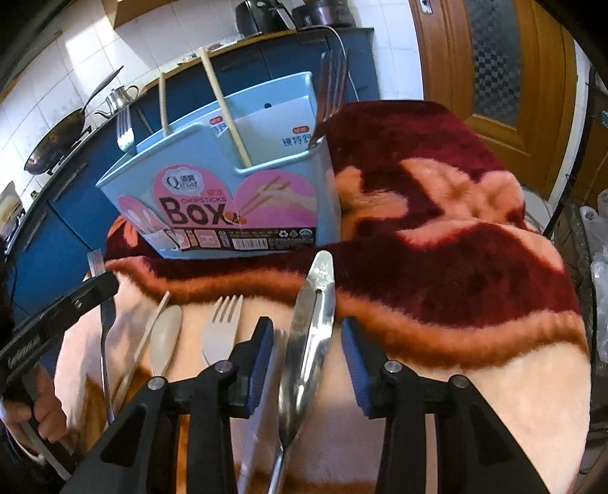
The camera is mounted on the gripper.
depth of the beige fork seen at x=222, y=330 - 0.137 meters
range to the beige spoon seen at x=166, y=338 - 0.144 meters
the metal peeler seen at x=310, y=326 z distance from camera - 0.124 meters
